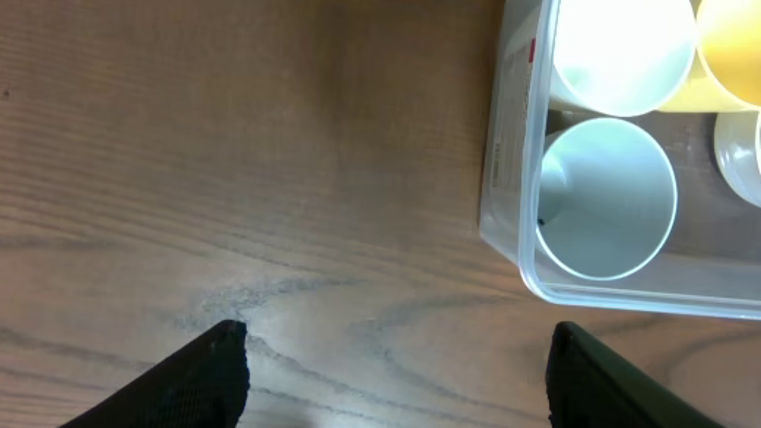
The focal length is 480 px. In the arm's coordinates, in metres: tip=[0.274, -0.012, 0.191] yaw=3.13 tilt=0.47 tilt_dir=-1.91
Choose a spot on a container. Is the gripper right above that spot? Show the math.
Container: pixel (742, 266)
Going straight down, the gripper lands at: (336, 227)
Offset right in the picture ≈ 0.287 m
Offset up in the picture ≈ -0.031 m
Picture right, in the arm's axes = (cos(yaw), sin(yaw)) = (cos(3.13), sin(3.13)) = (-1.000, 0.012)
Picture up, in the arm's axes = (-sin(yaw), cos(yaw)) = (-0.012, -1.000)
Move = offset right × picture right + offset up × picture up = 0.287 × (-1.000, 0.012) + (-0.031) × (-0.012, -1.000) = (-0.287, 0.034) m
Target = tip + move = (0.274, -0.012) + (-0.287, 0.034) = (-0.013, 0.022) m
Distance to move = √((-0.287)² + 0.034²) = 0.289 m
Lined up (within 0.02 m)? 0.289 ≥ 0.02, so no
